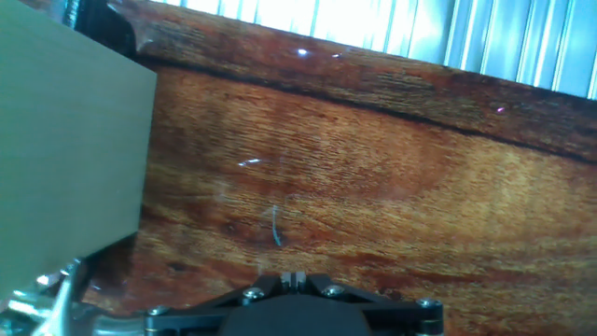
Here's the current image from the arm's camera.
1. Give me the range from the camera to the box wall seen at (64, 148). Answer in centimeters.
28.8
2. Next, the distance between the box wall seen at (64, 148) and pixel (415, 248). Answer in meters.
0.340
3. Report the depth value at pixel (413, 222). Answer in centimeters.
44.7
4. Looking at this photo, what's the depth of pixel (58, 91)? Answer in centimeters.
27.2
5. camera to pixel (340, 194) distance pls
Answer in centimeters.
44.7
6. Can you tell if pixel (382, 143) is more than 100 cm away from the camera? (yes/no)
no
